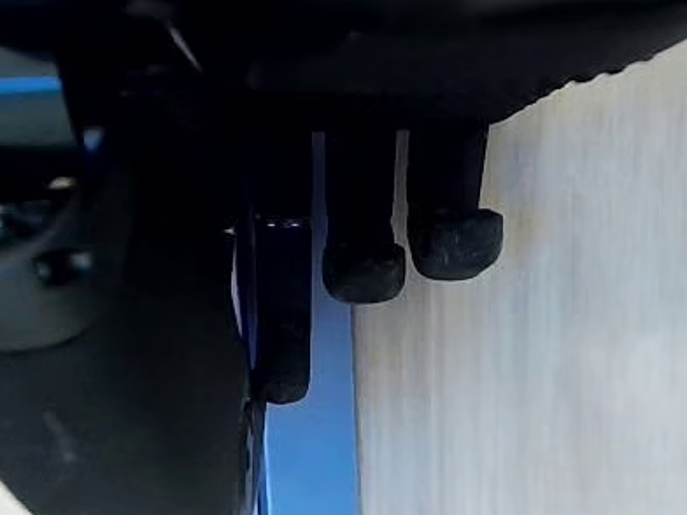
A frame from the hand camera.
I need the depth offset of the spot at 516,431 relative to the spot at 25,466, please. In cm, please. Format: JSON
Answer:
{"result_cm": 6.1}
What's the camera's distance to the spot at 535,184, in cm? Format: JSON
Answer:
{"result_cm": 11.3}
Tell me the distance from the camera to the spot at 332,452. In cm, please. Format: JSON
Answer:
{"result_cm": 14.8}
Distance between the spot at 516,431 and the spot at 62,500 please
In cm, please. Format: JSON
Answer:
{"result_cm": 9.4}
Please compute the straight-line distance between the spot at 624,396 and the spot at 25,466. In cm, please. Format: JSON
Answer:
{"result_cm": 10.1}
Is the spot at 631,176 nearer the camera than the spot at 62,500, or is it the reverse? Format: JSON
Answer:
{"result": "spot at 62,500"}
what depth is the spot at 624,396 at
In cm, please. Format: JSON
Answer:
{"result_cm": 10.2}
